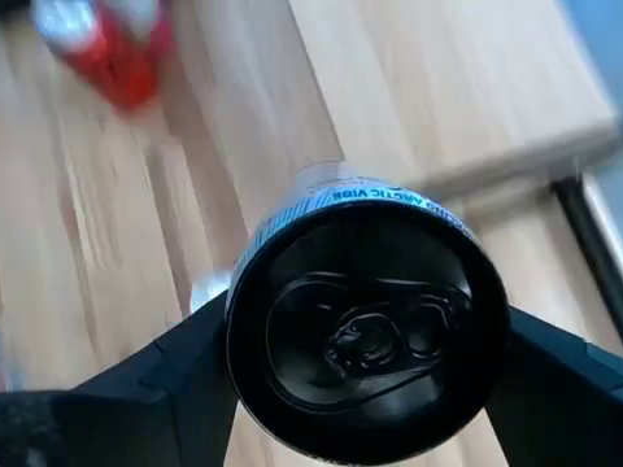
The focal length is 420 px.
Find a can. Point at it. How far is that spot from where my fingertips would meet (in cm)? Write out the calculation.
Where the fingertips would meet: at (365, 304), depth ~ 10.9 cm
Can: at (78, 26), depth ~ 36.7 cm
Ahead = object depth - fingertip depth = 36.7 - 10.9 = 25.8 cm
Right of the fingertips ~ -22.8 cm
Down from the fingertips ~ -20.1 cm
Distance = sqrt(ahead**2 + right**2 + down**2) = sqrt(25.8**2 + (-22.8)**2 + (-20.1)**2) = 39.9 cm
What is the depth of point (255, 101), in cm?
47.9
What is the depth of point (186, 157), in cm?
46.8
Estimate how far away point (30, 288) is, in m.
0.44
